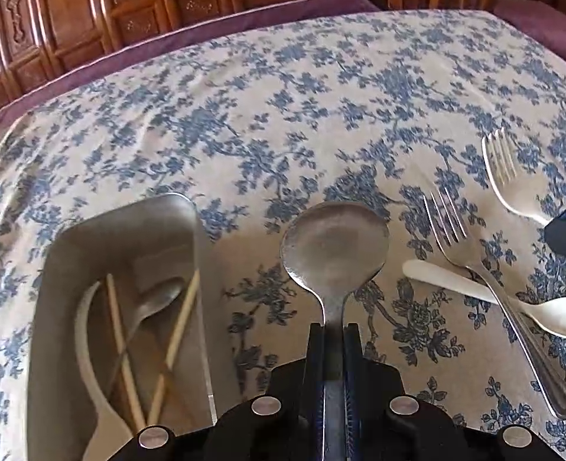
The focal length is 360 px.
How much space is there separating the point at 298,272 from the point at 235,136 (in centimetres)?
25.1

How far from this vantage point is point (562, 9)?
3.039 feet

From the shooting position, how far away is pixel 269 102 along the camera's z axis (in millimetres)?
393

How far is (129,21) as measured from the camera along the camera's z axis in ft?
3.407

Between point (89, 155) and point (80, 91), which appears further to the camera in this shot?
point (80, 91)

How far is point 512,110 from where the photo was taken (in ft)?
1.079

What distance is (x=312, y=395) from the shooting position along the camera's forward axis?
0.084 metres

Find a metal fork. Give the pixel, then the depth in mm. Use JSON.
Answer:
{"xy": [459, 248], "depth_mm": 233}

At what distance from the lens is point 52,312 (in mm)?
210

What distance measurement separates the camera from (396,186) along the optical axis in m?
0.280

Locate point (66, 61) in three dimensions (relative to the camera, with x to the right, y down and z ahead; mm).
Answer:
(-831, -623, 1078)

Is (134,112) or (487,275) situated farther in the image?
(134,112)

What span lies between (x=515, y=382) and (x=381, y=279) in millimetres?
110

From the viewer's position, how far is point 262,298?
0.775 ft

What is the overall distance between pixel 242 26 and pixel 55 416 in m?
1.034

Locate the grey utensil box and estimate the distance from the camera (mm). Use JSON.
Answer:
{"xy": [58, 292], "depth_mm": 223}

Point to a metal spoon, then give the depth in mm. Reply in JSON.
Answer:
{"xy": [335, 250], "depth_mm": 139}

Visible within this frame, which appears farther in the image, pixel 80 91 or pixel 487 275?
pixel 80 91

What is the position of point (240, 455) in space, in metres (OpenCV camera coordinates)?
(-0.010, 0.046, 0.064)

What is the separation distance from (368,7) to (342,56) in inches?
24.60
